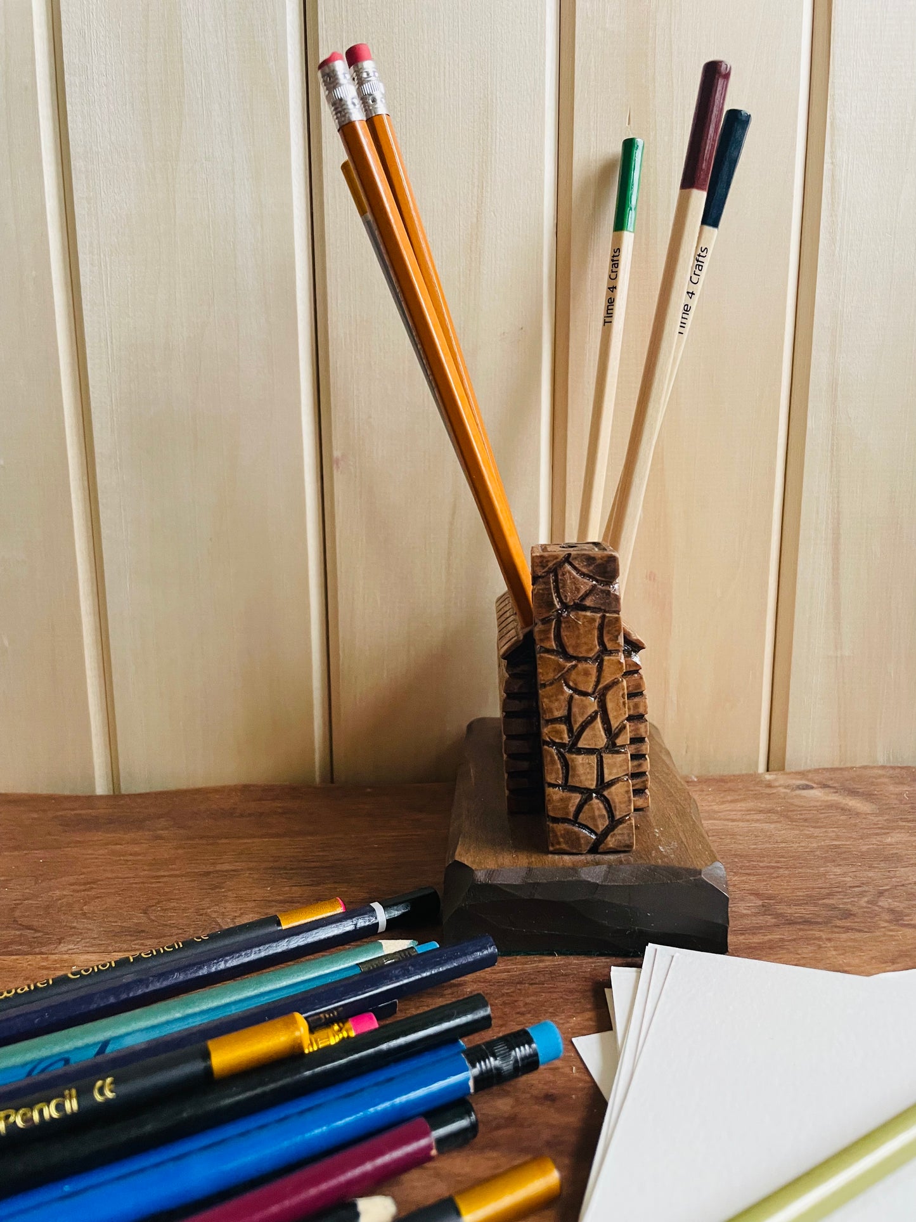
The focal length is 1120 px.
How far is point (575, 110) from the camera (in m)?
0.319
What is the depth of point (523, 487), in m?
0.340
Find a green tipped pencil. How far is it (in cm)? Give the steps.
Location: (612, 341)
Edges: (586, 539), (634, 136)
Size in the image = √((634 − 586)² + (539 − 136)²) = 406 px
Physical size ≈ 11.3 cm
Depth = focal length × physical size / size in the image = 1120 × 11.3 / 406 = 31.2 cm
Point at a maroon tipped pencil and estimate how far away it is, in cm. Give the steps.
Location: (668, 313)
Edges: (620, 591), (719, 60)
Size in the image = √((719 − 620)² + (591 − 60)²) = 540 px
Physical size ≈ 14.4 cm
Depth = focal length × physical size / size in the image = 1120 × 14.4 / 540 = 29.9 cm
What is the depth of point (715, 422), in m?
0.339
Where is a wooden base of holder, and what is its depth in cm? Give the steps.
Location: (578, 884)
Edges: (449, 845), (727, 898)
Size in the image = √((727 − 449)² + (898 − 845)²) = 283 px
Physical size ≈ 6.4 cm
Depth = focal length × physical size / size in the image = 1120 × 6.4 / 283 = 25.3 cm
